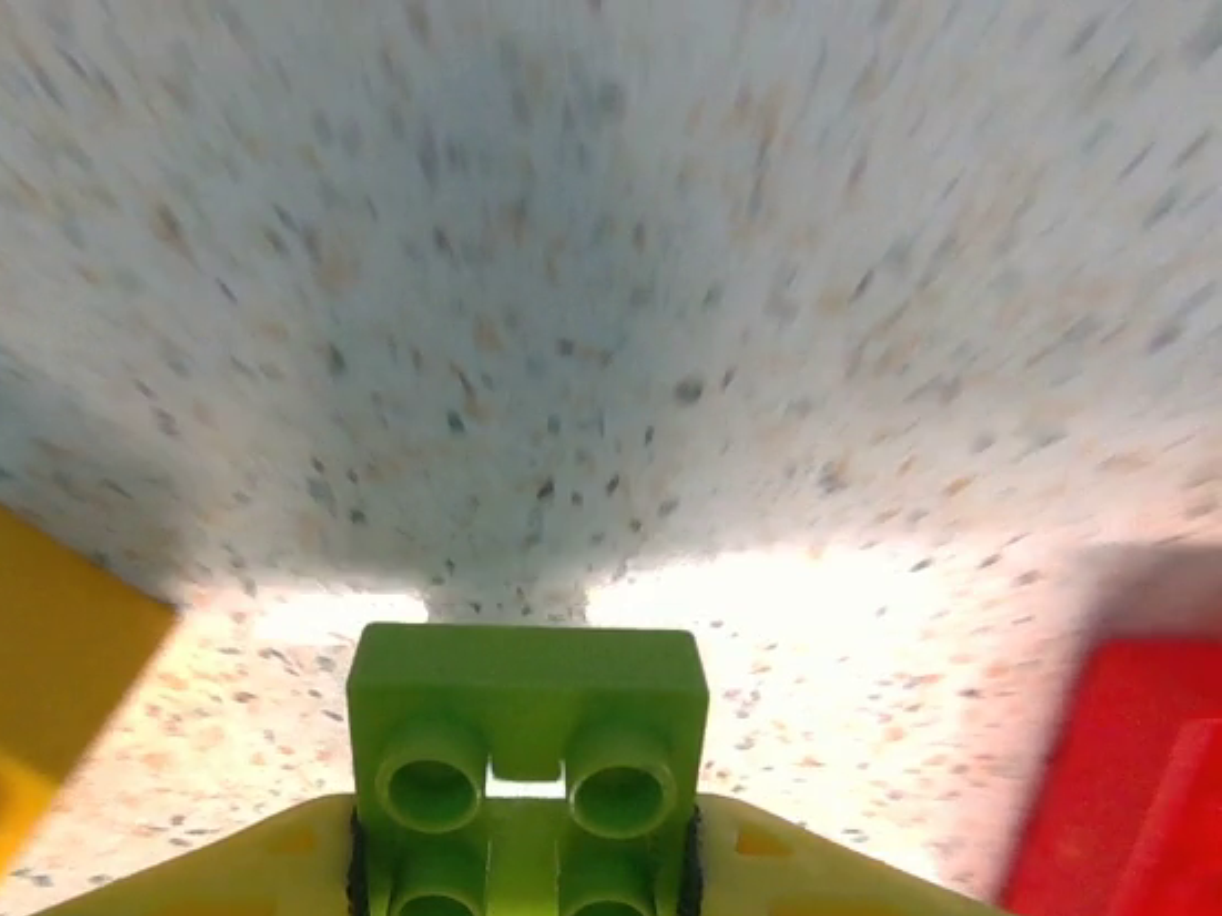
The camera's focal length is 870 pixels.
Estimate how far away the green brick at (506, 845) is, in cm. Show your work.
Actual size ~ 2.9 cm
Edges: (369, 845), (681, 845)
Apparent size = 681 - 369 = 312 px
Distance from the camera = focal length * actual size / apparent size = 870 * 2.9 / 312 = 8.1 cm
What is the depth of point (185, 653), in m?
0.126
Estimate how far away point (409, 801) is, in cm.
7.8
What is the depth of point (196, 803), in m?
0.137
